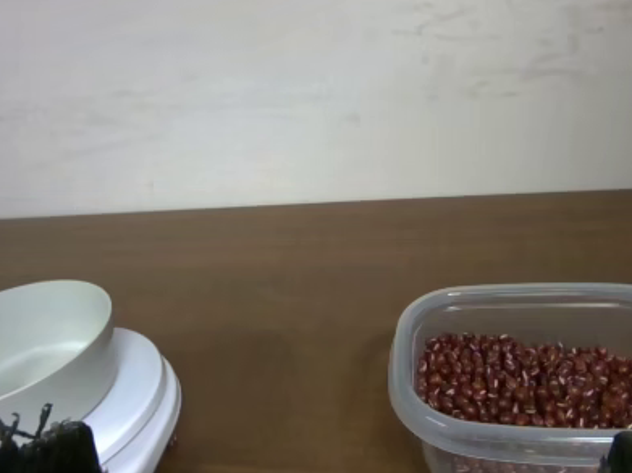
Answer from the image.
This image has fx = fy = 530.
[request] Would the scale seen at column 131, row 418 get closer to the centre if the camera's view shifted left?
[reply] yes
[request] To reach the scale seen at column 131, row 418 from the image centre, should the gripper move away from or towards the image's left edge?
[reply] towards
